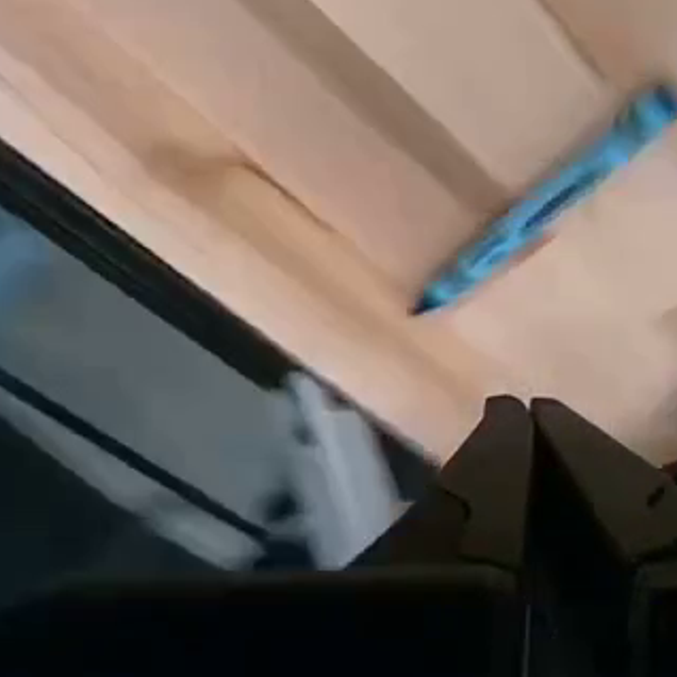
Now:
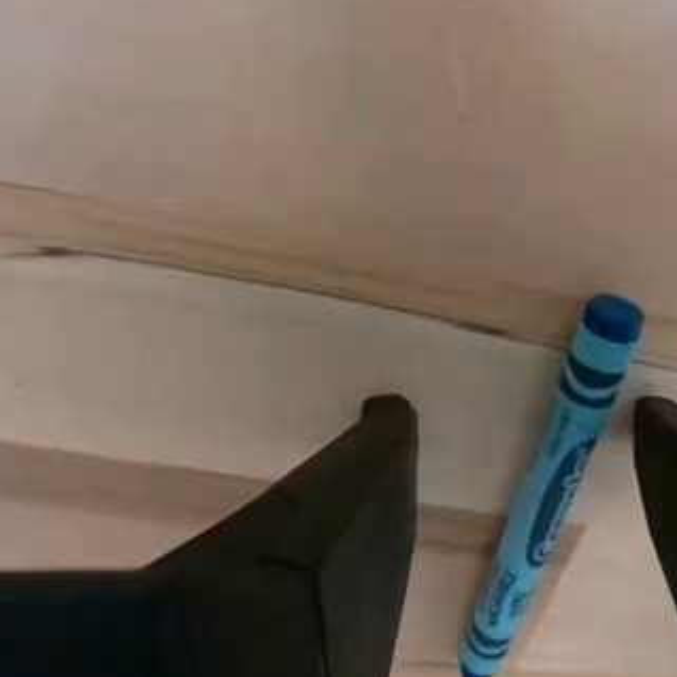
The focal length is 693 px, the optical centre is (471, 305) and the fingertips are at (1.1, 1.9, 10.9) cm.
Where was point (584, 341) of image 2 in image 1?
[647, 100]
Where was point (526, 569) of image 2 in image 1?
[515, 237]
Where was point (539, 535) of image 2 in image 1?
[539, 217]
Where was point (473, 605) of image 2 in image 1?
[460, 252]
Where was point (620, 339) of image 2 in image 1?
[669, 110]
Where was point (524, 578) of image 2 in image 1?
[510, 242]
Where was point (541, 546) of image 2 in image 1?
[536, 225]
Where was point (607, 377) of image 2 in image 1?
[648, 128]
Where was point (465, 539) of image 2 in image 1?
[475, 201]
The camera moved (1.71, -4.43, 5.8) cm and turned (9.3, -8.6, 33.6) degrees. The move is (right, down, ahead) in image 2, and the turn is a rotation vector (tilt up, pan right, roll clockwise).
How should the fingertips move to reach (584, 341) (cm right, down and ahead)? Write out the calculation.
In image 1: (647, 100)
Lens distortion: small
Without the rotation = (647, 100) rotated by (-9.3, 8.6, -33.6) degrees = (633, 116)
Shift in y = 116 − 341 = -225 px
Pixels from centre = 116 − 305 = -189 px
Depth = (focal length × move down − pixels from centre × move ahead) ÷ shift = (693 × (-4.43) − (-189) × 5.8) ÷ (-225) = (-3069.99 − (-1096.2)) ÷ (-225) = -1973.79 ÷ (-225) = 8.8 cm
Right of the camera = (x − centre x) × depth ÷ focal length = (584 − 471) × 8.8 ÷ 693 = 1.4 cm
Down from the camera = (y − centre y) × depth ÷ focal length = (341 − 305) × 8.8 ÷ 693 = 0.5 cm
From the fingertips = (right, down, depth) − fingertips = (1.4, 0.5, 8.8) − (1.1, 1.9, 10.9) = (0.3, -1.4, -2.1) cm
Between the fingers? no
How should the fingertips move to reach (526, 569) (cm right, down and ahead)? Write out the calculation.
In image 1: (515, 237)
Lens distortion: small
Without the rotation = (515, 237) rotated by (-9.3, 8.6, -33.6) degrees = (601, 300)
Shift in y = 300 − 569 = -269 px
Pixels from centre = 300 − 305 = -5 px
Depth = (focal length × move down − pixels from centre × move ahead) ÷ shift = (693 × (-4.43) − (-5) × 5.8) ÷ (-269) = (-3069.99 − (-29)) ÷ (-269) = -3040.99 ÷ (-269) = 11.3 cm
Right of the camera = (x − centre x) × depth ÷ focal length = (526 − 471) × 11.3 ÷ 693 = 0.9 cm
Down from the camera = (y − centre y) × depth ÷ focal length = (569 − 305) × 11.3 ÷ 693 = 4.3 cm
From the fingertips = (right, down, depth) − fingertips = (0.9, 4.3, 11.3) − (1.1, 1.9, 10.9) = (-0.2, 2.4, 0.4) cm
Between the fingers? no
